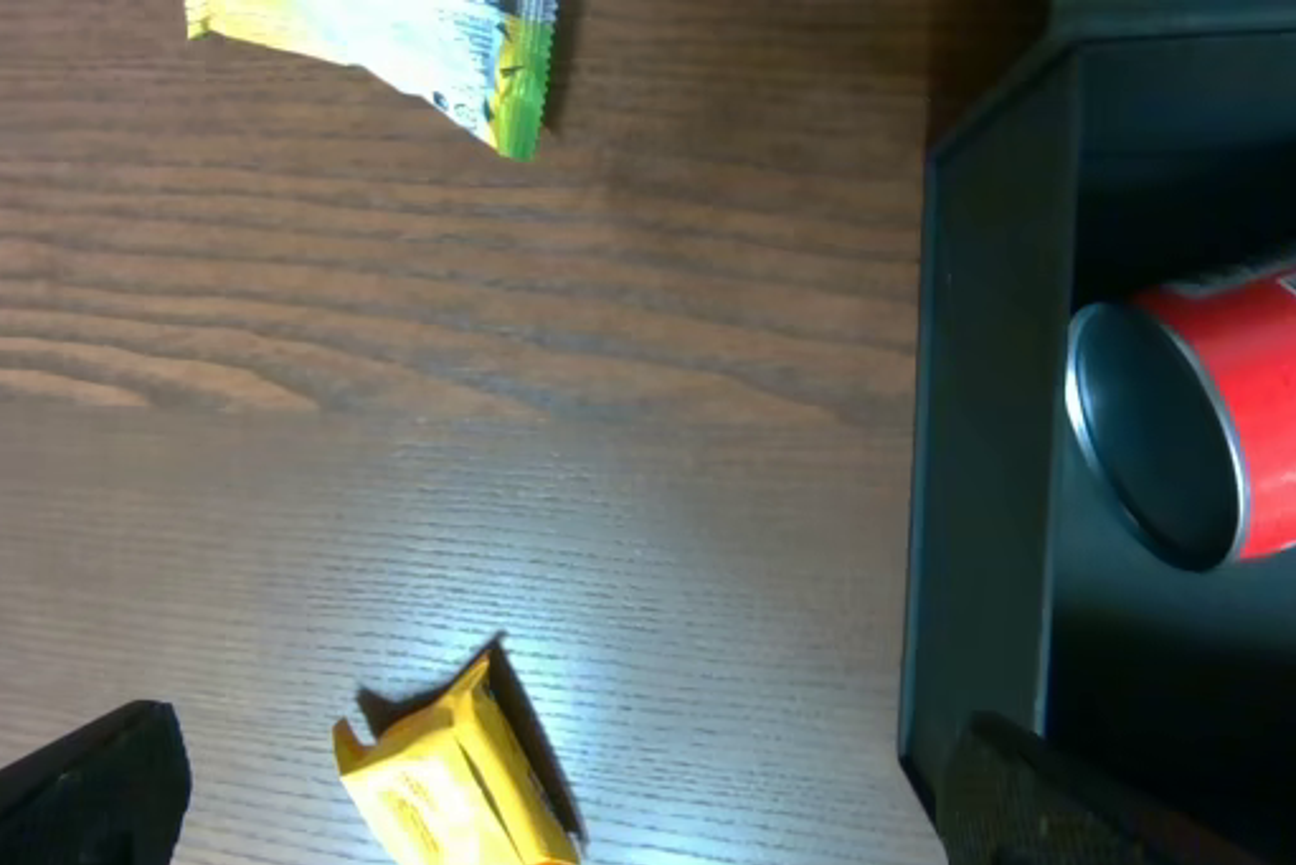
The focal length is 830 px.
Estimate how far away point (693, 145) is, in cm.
24.0
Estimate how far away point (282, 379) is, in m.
0.266
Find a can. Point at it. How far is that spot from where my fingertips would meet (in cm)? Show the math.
Where the fingertips would meet: at (548, 747), depth ~ 9.5 cm
Can: at (1213, 391), depth ~ 16.5 cm
Ahead = object depth - fingertip depth = 16.5 - 9.5 = 7.0 cm
Right of the fingertips ~ 13.4 cm
Down from the fingertips ~ -4.7 cm
Straight-line distance = sqrt(ahead**2 + right**2 + down**2) = sqrt(7.0**2 + 13.4**2 + (-4.7)**2) = 15.8 cm
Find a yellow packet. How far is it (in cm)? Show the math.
Pixel: (440, 785)
Edge pixels: (378, 840), (530, 770)
Size in pixels = sqrt((530 - 378)**2 + (840 - 770)**2) = 167 px
Actual size ~ 5.0 cm
Distance from the camera = focal length * actual size / size in pixels = 830 * 5.0 / 167 = 24.9 cm
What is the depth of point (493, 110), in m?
0.220
